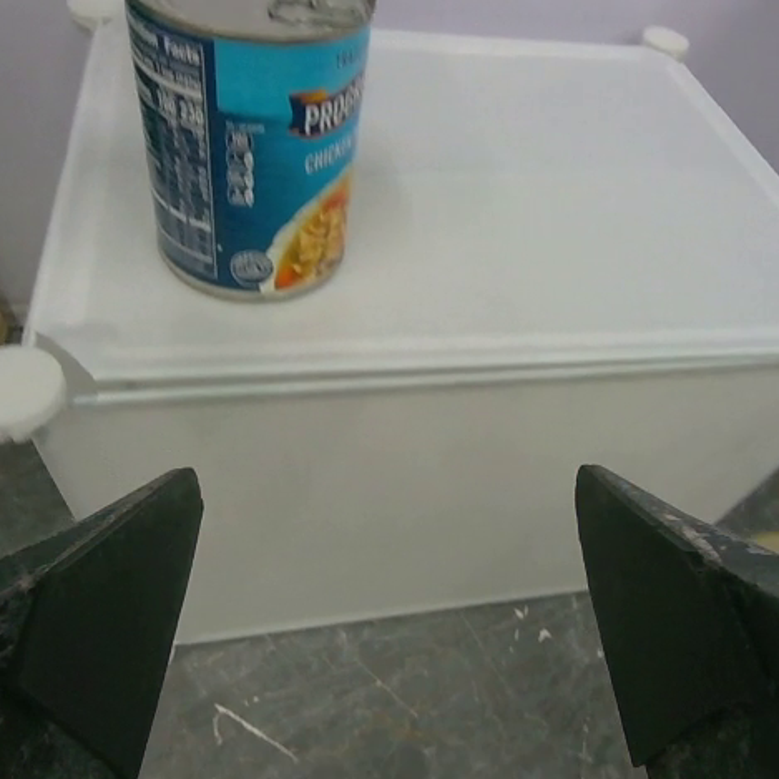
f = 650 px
Which direction, left or right, would a camera pan that heads away from the round knob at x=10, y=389? -> right
Turning the picture 90 degrees anticlockwise into portrait, which half would hold the round knob, the top or bottom? -> bottom
